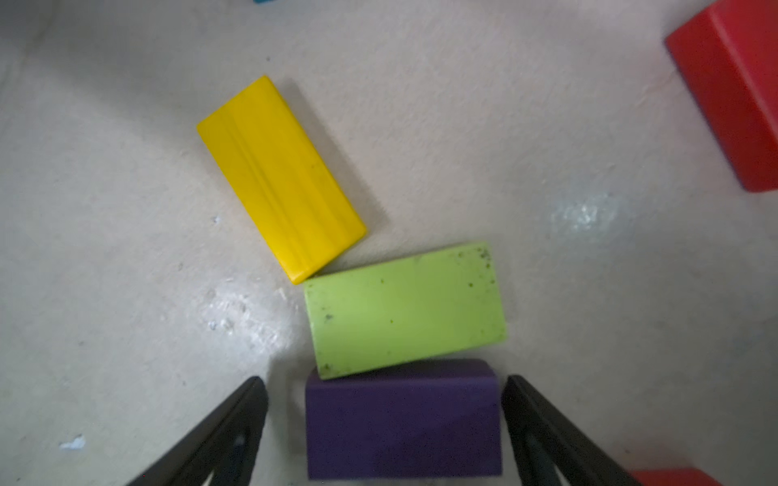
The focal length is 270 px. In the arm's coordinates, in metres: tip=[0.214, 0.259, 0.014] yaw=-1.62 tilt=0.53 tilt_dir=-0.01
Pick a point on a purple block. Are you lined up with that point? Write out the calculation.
Purple block: pixel (406, 420)
Spot straight below the gripper: (386, 396)
Offset right in the image ≈ 0.006 m
Offset up in the image ≈ -0.004 m
Image right, in the arm's axes = (cos(yaw), sin(yaw)) = (cos(-1.62), sin(-1.62)) = (-0.049, -0.999)
Image up, in the arm's axes = (-sin(yaw), cos(yaw)) = (0.999, -0.049)
Move = offset right * image right + offset up * image up = 0.006 * (-0.049, -0.999) + (-0.004) * (0.999, -0.049) = (-0.004, -0.006) m
Goal = tip + move = (0.214, 0.259) + (-0.004, -0.006) = (0.210, 0.253) m
Distance to move = sqrt((-0.004)^2 + (-0.006)^2) = 0.007 m
Lined up (within 0.02 m)? 0.007 < 0.02, so yes
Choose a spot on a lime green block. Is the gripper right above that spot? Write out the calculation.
Lime green block: pixel (401, 311)
Spot straight below the gripper: (386, 396)
Offset right in the image ≈ 0.005 m
Offset up in the image ≈ 0.029 m
Image right, in the arm's axes = (cos(yaw), sin(yaw)) = (cos(-1.62), sin(-1.62)) = (-0.049, -0.999)
Image up, in the arm's axes = (-sin(yaw), cos(yaw)) = (0.999, -0.049)
Move = offset right * image right + offset up * image up = 0.005 * (-0.049, -0.999) + 0.029 * (0.999, -0.049) = (0.029, -0.006) m
Goal = tip + move = (0.214, 0.259) + (0.029, -0.006) = (0.243, 0.253) m
Distance to move = sqrt(0.029^2 + (-0.006)^2) = 0.030 m
Lined up (within 0.02 m)? 0.030 >= 0.02, so no
